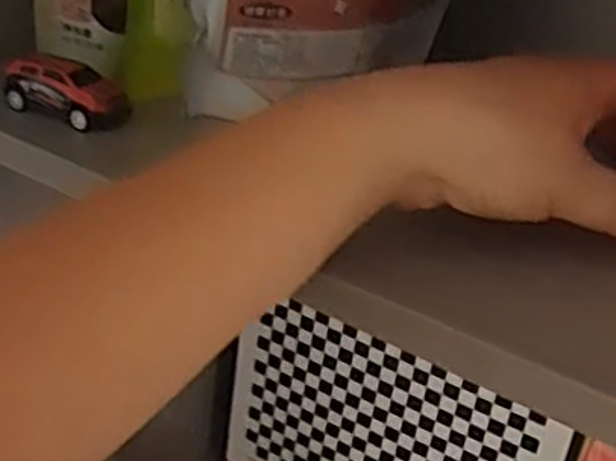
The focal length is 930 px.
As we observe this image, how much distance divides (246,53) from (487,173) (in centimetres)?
16.8

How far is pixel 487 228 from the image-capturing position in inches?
15.69

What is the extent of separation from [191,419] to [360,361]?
187 mm

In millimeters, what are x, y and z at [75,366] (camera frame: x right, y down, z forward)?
(-77, 45, 303)

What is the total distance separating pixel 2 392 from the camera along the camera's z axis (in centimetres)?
29.5

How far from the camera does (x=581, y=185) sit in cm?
33.8

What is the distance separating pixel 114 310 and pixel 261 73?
19.1 cm

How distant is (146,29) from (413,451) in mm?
397

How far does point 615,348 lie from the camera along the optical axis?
40.1 cm

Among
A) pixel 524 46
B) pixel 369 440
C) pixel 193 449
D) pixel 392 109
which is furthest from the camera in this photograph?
pixel 193 449

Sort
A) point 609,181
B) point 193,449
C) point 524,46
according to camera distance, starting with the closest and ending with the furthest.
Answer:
1. point 609,181
2. point 524,46
3. point 193,449

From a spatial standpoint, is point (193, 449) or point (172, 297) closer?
point (172, 297)

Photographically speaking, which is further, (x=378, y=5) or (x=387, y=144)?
(x=378, y=5)

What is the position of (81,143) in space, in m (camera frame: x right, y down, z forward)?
(-0.109, -0.042, 0.448)

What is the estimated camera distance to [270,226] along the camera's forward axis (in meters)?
0.315

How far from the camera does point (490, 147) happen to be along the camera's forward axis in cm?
32.1

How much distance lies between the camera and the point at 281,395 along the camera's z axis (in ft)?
2.539

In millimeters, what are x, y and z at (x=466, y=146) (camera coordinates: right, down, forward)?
(53, -28, 316)

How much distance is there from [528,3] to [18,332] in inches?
17.81

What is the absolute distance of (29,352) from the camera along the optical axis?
0.300 metres

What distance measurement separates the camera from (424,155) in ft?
1.027

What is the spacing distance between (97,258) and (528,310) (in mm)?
193

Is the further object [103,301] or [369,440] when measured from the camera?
[369,440]
